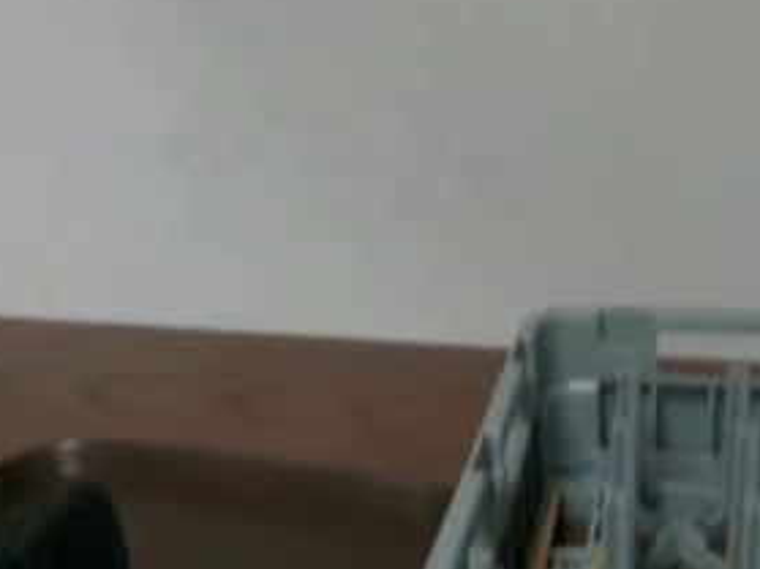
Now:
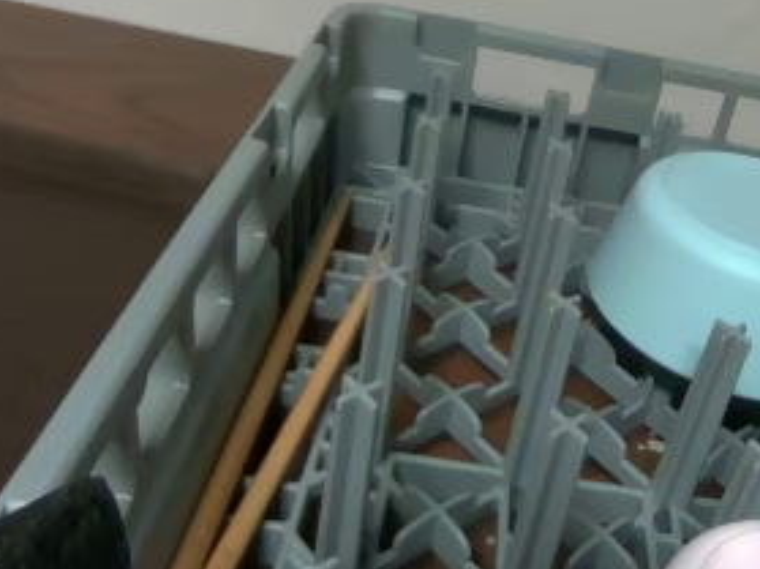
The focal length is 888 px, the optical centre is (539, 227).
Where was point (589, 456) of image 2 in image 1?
out of view
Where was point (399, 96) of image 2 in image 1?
[591, 386]
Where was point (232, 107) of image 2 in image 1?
[444, 408]
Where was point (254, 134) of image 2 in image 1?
[473, 466]
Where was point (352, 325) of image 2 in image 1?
out of view
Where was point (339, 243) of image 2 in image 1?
[555, 539]
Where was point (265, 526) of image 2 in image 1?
out of view
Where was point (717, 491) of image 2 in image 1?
out of view
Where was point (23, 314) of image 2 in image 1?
out of view
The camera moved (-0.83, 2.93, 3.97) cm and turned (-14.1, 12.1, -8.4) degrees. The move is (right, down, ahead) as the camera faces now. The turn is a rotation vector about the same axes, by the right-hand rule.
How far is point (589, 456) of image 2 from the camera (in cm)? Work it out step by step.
Match in image 1: out of view, so can't triangulate
Estimated depth ≈ 32.8 cm
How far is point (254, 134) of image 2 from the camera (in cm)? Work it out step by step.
Match in image 1: (473, 466)
Lens distortion: small
Without the rotation = (473, 466) rotated by (14.1, -12.1, 8.4) degrees = (265, 221)
Shift in y = 221 - 134 = 87 px
Pixels from centre = 221 - 227 = -6 px
Depth = (focal length × move down - pixels from centre × move ahead) / shift = (888 × 2.93 - (-6) × 3.97) / 87 = (2601.84 - (-23.82)) / 87 = 2625.66 / 87 = 30.2 cm
